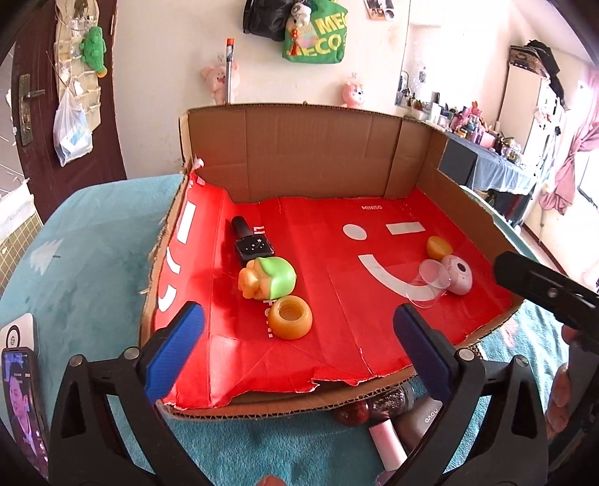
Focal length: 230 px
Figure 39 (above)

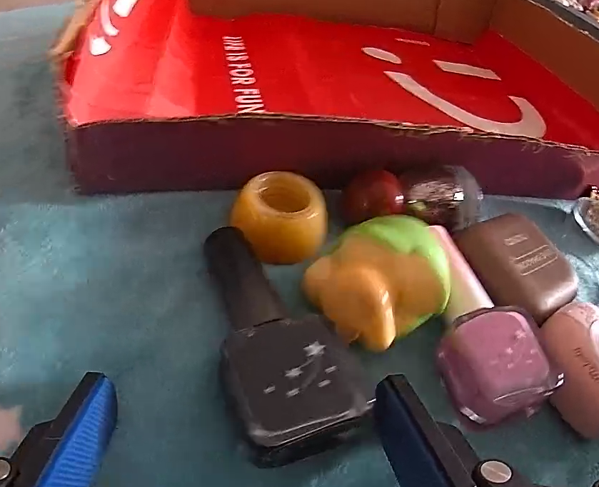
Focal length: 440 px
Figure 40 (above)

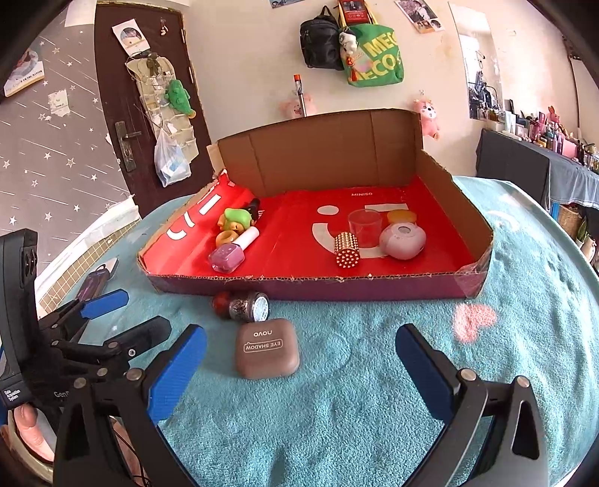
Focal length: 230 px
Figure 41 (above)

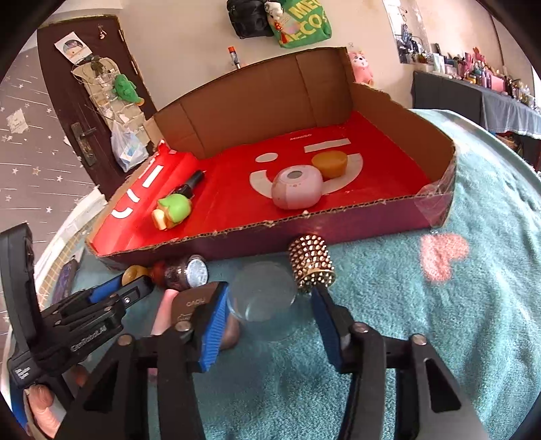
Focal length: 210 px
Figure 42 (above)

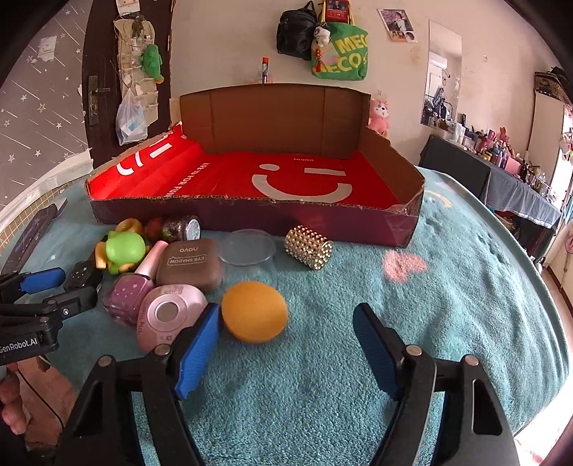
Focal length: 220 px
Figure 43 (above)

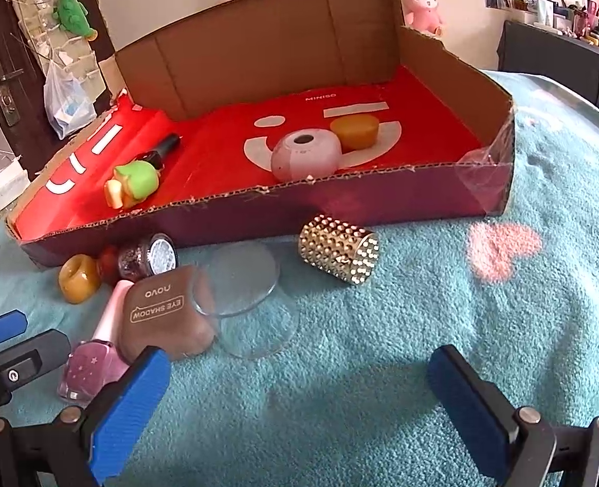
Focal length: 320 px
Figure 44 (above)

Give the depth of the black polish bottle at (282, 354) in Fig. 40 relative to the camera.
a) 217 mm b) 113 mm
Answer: b
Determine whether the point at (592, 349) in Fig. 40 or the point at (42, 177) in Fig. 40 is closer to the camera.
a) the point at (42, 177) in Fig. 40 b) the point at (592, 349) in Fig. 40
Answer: b
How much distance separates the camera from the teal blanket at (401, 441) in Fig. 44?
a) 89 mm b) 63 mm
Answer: a
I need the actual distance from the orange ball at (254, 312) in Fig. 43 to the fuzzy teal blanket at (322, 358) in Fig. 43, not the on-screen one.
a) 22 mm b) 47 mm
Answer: b
